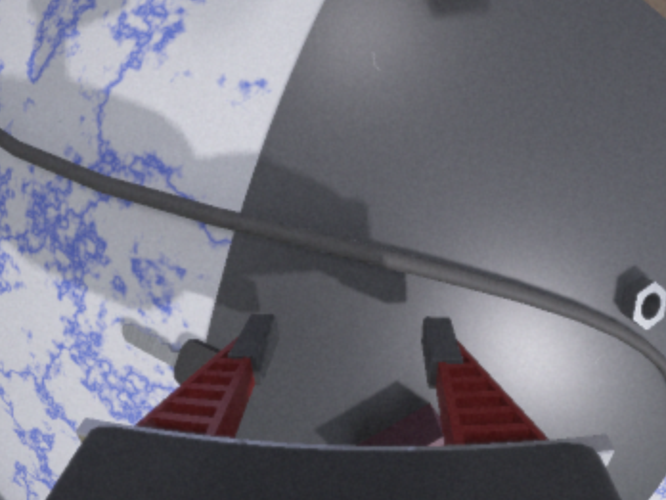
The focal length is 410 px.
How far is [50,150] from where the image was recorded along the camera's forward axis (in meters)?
0.14

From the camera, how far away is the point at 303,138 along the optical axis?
0.14 m

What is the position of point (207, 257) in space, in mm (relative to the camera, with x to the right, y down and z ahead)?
(-46, 2, 146)

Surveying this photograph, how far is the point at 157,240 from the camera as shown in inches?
5.73

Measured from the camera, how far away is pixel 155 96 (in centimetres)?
13.6

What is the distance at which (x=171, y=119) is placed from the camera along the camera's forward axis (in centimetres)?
13.8

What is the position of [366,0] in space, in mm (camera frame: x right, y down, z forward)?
(9, -90, 128)

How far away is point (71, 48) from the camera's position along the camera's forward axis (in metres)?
0.13

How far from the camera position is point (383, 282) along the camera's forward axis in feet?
0.48

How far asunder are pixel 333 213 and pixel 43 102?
5.30 inches

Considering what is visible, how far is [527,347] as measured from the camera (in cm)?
14.9

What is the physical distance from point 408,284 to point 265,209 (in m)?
0.06
